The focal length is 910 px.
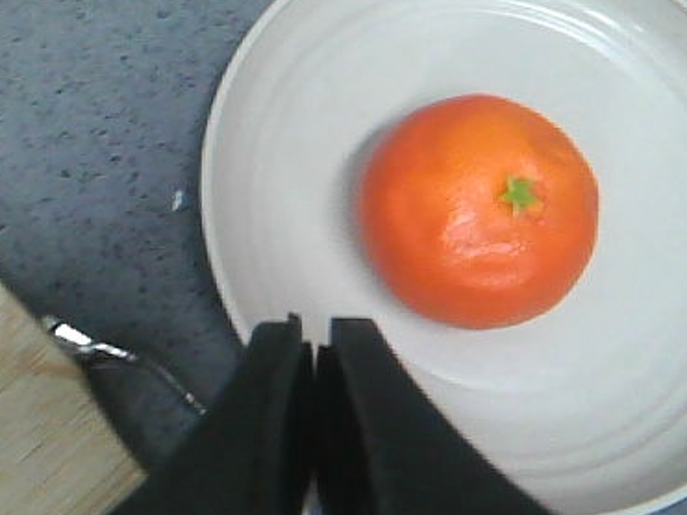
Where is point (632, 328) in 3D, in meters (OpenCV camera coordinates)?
(0.095, 0.023, 0.309)

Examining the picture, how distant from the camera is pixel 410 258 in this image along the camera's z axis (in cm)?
25.7

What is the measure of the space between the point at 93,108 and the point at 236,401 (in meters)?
0.219

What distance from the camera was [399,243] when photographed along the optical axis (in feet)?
0.848

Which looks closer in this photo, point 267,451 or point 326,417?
point 267,451

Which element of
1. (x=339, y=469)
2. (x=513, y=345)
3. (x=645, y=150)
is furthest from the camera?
(x=645, y=150)

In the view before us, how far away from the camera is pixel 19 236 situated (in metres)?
0.281

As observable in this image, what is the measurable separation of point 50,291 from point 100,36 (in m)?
0.089

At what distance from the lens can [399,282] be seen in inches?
10.42

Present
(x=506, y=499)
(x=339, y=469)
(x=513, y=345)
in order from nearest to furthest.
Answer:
1. (x=506, y=499)
2. (x=339, y=469)
3. (x=513, y=345)

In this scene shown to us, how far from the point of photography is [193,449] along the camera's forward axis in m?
0.088

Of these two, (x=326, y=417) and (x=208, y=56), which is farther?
(x=208, y=56)

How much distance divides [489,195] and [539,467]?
9.6 centimetres

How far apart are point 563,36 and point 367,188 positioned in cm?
11.2

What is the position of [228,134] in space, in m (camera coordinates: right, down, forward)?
(-0.035, -0.038, 0.277)

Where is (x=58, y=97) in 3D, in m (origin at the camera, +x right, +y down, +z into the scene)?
(-0.094, -0.053, 0.295)

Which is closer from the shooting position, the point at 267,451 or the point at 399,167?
the point at 267,451

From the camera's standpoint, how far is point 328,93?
307 millimetres

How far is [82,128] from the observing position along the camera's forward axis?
0.293m

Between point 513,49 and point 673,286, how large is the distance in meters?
0.099

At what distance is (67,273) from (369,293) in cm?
9.5

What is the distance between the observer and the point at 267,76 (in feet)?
0.950

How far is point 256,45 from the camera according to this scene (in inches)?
11.14
